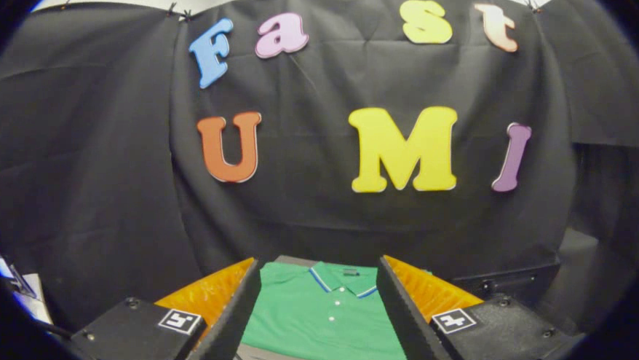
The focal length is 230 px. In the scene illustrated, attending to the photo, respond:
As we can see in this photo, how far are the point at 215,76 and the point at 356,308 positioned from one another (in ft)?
3.680

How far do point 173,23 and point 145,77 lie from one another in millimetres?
456

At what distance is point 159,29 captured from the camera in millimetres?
747

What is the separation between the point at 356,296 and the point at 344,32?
37.35 inches

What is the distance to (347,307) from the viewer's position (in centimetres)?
36.7

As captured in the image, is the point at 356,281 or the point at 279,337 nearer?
the point at 279,337

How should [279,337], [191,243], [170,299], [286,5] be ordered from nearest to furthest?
[170,299] < [279,337] < [286,5] < [191,243]

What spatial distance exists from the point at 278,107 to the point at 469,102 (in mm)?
720

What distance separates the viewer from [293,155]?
897mm

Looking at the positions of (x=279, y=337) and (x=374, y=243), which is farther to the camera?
(x=374, y=243)

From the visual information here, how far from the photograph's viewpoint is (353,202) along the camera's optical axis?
880 mm

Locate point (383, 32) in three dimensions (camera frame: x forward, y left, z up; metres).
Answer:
(0.674, -0.234, 0.620)

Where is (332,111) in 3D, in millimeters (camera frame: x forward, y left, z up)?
(811, -48, 280)

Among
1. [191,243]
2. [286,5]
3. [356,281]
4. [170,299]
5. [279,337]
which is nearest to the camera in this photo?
[170,299]

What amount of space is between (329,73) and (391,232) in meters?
0.735

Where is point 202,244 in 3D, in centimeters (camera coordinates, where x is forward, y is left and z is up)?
(111.8, 63.4, -40.8)

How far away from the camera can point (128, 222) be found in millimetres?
718

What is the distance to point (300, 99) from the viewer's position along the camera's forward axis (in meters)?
0.834

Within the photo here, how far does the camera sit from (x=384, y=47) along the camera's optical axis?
69.1 cm

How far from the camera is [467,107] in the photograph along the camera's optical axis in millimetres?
658

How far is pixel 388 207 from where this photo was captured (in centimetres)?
84.8

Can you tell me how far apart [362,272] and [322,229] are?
19.05 inches

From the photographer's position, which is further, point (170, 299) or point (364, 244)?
point (364, 244)
